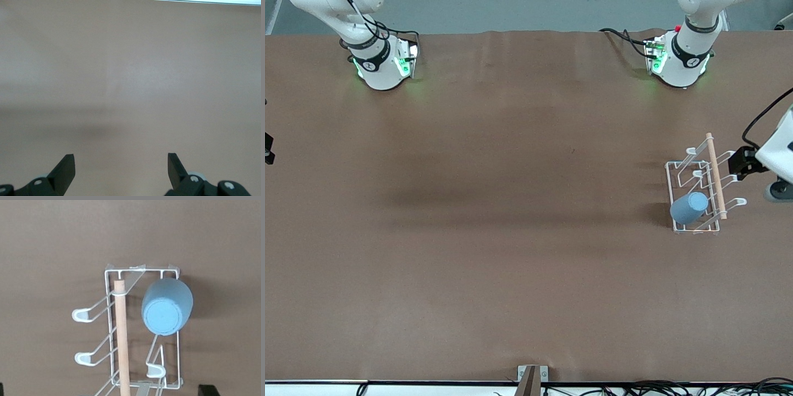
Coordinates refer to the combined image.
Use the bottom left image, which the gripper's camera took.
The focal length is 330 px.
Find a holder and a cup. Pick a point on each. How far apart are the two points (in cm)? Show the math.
Holder: pixel (122, 361), depth ≈ 44.9 cm
Cup: pixel (167, 307), depth ≈ 43.4 cm
Gap in the image plane ≈ 9.6 cm
Depth gap = 44.9 - 43.4 = 1.5 cm
Straight-line distance = sqrt(gap in the image plane^2 + depth gap^2) = sqrt(9.6^2 + 1.5^2) = 9.7 cm
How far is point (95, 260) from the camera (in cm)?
61.6
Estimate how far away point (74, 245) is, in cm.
61.9
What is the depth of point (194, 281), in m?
0.580
